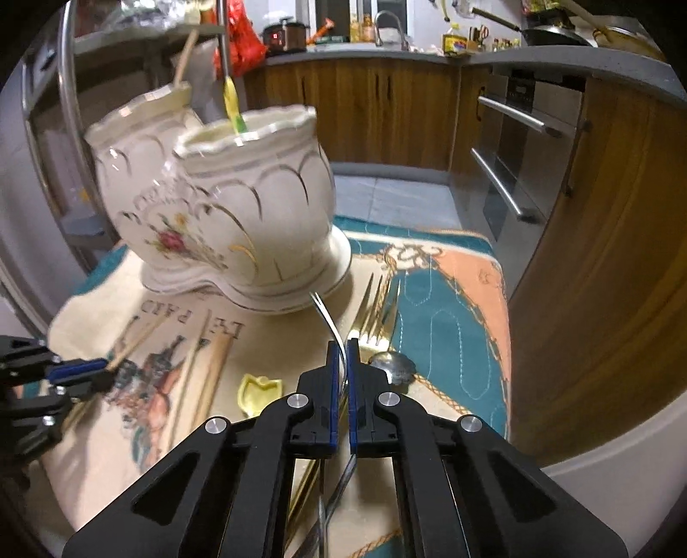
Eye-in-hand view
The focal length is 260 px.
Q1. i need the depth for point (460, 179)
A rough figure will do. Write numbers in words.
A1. One hundred fifteen centimetres.

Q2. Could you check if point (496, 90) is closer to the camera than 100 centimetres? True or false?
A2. True.

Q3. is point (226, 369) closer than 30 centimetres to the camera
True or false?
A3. True.

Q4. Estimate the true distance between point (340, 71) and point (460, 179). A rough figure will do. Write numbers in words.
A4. Eighty-four centimetres.

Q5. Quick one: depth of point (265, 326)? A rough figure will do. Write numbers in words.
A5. Seventeen centimetres.

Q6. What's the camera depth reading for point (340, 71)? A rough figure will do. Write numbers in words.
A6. One hundred six centimetres.

